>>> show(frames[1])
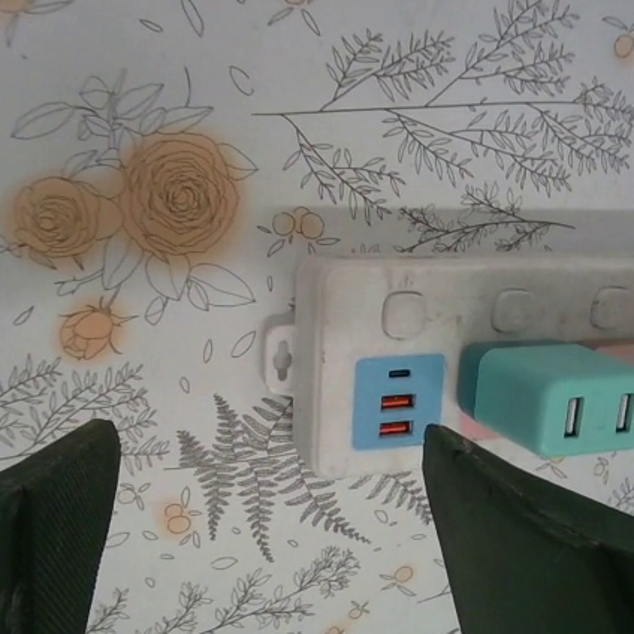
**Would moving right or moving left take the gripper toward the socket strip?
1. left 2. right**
2.

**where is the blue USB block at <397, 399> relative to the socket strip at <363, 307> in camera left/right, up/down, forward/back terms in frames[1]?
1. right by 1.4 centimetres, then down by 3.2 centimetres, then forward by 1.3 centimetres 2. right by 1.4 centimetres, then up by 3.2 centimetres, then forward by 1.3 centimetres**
1.

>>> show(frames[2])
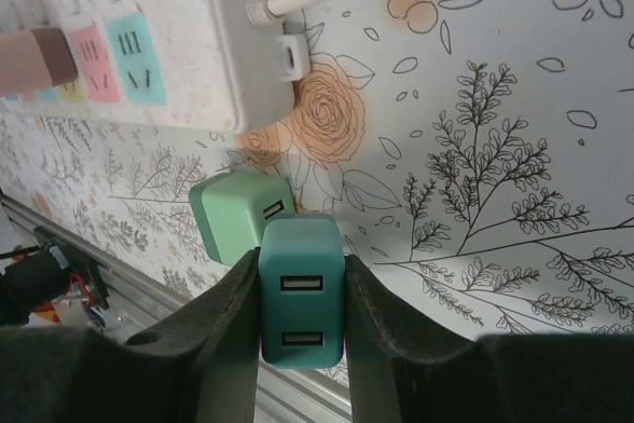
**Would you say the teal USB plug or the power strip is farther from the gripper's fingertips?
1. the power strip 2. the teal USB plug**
1.

